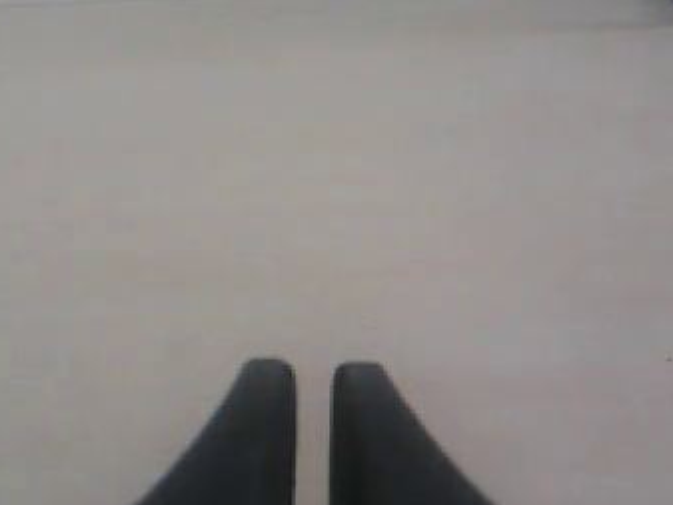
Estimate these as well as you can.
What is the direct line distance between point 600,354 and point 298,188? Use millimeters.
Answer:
171mm
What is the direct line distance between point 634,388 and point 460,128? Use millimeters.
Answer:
192mm
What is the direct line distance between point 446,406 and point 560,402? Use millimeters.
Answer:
40mm
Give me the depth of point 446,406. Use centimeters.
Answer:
35.9cm
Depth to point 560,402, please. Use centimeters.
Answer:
35.7cm
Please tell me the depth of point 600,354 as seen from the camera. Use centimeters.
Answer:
37.3cm
